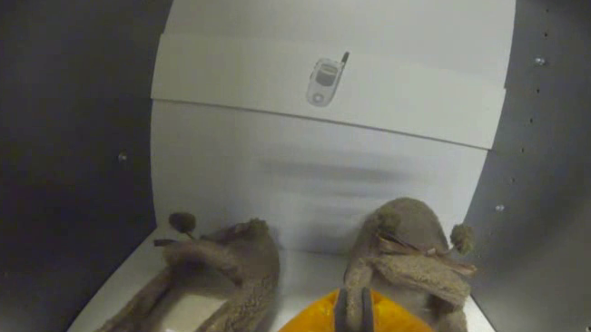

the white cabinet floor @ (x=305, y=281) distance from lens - 24.6 centimeters.
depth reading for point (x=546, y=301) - 12.7 centimeters.
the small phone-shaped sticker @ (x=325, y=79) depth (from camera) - 24.6 centimeters.
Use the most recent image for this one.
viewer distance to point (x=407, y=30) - 22.8 centimeters.
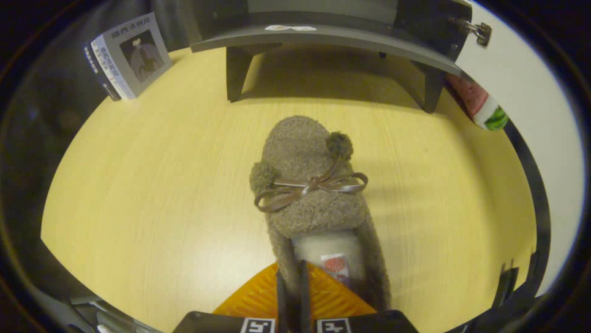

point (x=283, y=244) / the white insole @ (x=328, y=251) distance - 3.7 centimeters.
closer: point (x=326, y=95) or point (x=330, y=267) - Point (x=330, y=267).
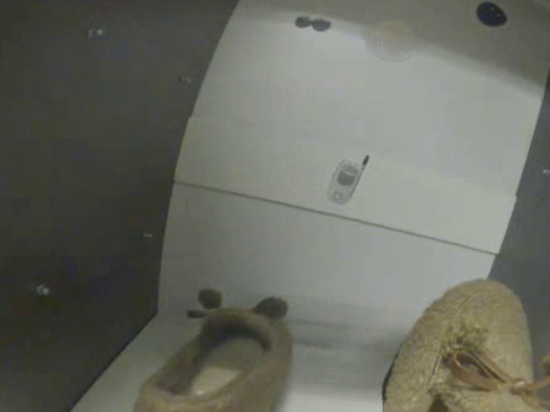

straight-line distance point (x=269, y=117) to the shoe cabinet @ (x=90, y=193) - 20.3 centimeters.
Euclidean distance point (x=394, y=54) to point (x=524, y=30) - 16.4 centimeters.
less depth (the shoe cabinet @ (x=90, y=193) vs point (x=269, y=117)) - The shoe cabinet @ (x=90, y=193).
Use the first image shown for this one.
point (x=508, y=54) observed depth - 22.3 centimeters.
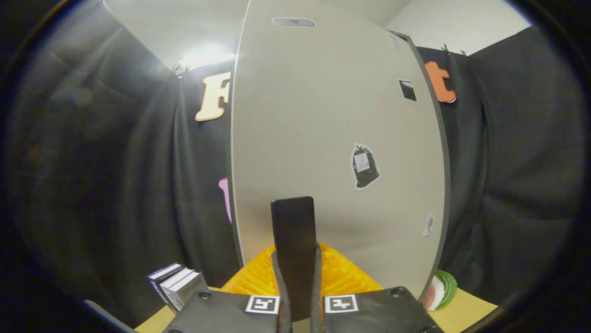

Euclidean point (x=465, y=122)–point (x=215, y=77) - 126.9 centimeters.
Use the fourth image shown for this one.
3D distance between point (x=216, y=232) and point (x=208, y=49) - 190.9 centimeters.
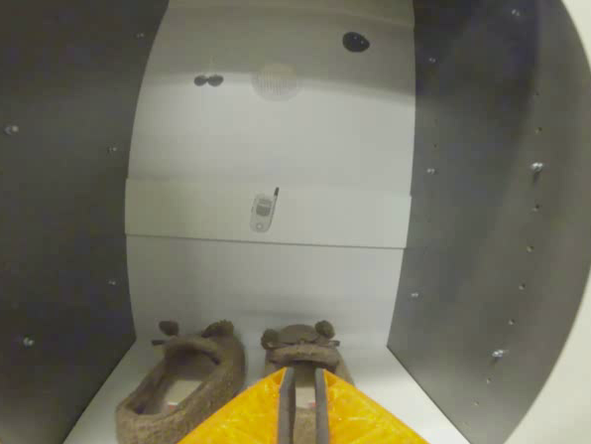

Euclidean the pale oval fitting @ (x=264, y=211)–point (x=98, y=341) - 24.0 centimeters.
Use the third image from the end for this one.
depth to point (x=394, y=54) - 37.1 centimeters.
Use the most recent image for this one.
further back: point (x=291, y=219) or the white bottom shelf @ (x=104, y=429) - Point (x=291, y=219).
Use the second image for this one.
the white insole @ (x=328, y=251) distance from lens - 13.5 centimeters.
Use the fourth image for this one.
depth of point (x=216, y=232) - 76.3 centimeters.
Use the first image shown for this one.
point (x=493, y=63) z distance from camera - 22.8 centimeters.
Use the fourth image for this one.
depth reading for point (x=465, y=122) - 61.4 centimeters.
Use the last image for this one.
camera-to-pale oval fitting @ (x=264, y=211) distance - 36.5 centimeters.
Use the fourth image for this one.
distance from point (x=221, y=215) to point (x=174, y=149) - 41.9 centimeters.
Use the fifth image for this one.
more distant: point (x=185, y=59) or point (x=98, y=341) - Point (x=185, y=59).
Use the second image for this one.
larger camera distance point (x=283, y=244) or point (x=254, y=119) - Point (x=254, y=119).
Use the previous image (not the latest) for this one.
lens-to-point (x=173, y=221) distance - 73.0 centimeters.
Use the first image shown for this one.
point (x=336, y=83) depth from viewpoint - 24.6 centimeters.
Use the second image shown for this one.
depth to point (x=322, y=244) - 13.7 centimeters.
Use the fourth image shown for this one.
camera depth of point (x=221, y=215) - 77.2 centimeters.
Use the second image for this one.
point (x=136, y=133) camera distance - 23.3 centimeters.
